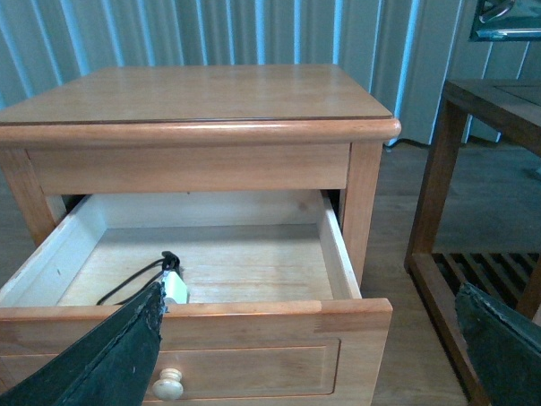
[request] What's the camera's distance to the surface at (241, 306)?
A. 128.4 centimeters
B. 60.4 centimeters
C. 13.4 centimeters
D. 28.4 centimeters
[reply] D.
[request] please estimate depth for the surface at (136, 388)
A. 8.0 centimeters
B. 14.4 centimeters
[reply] A.
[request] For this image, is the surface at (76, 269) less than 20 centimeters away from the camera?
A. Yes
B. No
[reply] B.
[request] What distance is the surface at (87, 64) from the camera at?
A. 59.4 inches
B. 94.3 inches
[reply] A.
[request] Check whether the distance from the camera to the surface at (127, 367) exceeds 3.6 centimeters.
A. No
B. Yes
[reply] B.
